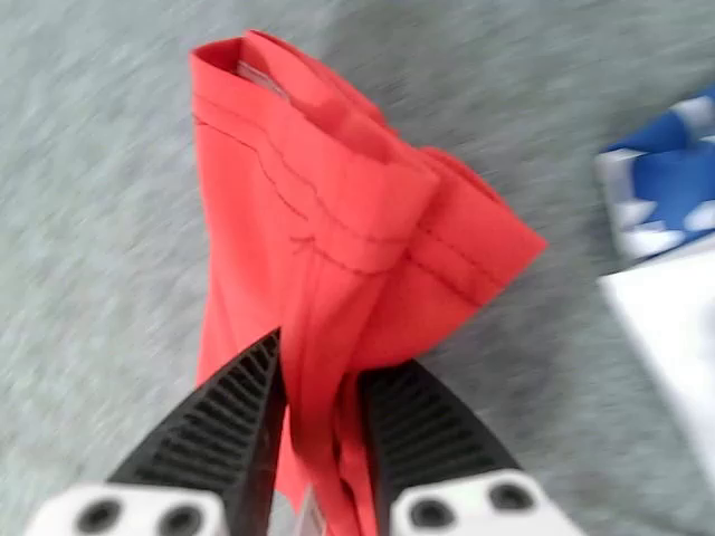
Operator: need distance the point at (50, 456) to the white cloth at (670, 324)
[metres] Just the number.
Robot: 0.318
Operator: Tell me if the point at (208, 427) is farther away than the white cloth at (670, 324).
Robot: No
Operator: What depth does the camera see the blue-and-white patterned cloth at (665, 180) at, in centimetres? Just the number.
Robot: 17.3
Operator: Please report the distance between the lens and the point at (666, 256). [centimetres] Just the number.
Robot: 17.0
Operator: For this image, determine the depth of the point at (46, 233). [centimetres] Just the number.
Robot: 26.8
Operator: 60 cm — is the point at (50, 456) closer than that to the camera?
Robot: Yes
